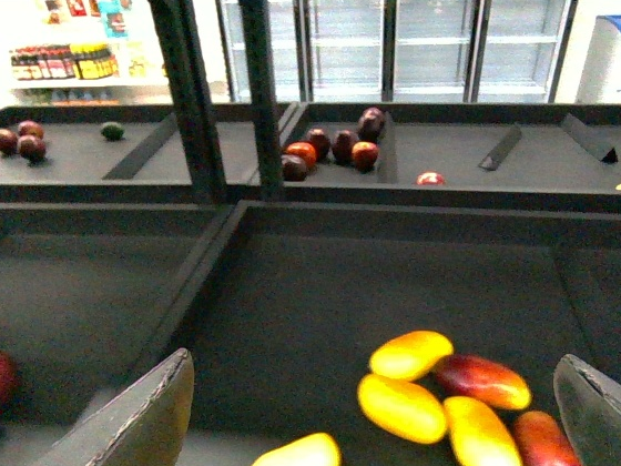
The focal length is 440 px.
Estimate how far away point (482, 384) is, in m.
0.553
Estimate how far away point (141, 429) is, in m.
0.077
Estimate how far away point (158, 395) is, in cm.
8.2
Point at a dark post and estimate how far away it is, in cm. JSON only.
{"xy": [177, 42], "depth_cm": 76.3}
